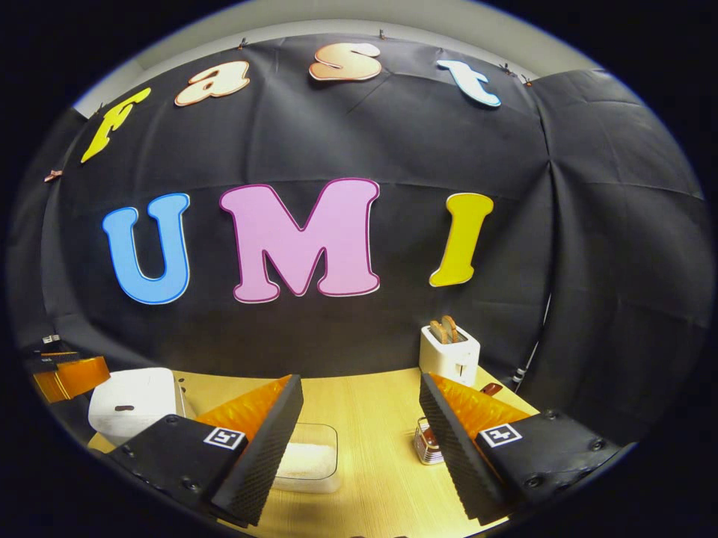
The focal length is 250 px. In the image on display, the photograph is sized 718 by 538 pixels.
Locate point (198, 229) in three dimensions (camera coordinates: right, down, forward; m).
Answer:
(-0.372, -0.109, 0.460)

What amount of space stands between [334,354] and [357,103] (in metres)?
0.777

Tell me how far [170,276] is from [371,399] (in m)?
0.651

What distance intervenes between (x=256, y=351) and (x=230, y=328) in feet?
0.360

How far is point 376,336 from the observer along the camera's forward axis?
661 mm

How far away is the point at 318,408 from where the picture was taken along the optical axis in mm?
536

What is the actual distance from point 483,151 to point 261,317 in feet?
2.684

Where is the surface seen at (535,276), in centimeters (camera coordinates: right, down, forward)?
(59.2, 2.2, 64.3)

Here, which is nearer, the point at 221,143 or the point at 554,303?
the point at 221,143

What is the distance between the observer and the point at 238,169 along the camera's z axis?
1.468 feet

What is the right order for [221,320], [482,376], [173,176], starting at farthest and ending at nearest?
1. [482,376]
2. [221,320]
3. [173,176]

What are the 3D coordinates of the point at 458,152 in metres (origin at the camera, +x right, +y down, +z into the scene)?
(0.273, -0.366, 0.545)

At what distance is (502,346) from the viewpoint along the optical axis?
701mm

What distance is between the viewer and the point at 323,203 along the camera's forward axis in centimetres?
50.6

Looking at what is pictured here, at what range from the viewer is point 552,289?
2.001 feet

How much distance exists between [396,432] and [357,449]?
0.106 metres

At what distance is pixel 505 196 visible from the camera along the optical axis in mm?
609

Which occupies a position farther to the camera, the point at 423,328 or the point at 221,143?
the point at 423,328

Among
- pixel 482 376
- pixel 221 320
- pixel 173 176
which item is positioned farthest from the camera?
pixel 482 376

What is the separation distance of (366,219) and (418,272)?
0.216 m

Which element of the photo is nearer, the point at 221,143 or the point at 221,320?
the point at 221,143

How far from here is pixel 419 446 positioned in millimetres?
329

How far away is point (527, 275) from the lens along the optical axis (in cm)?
64.9
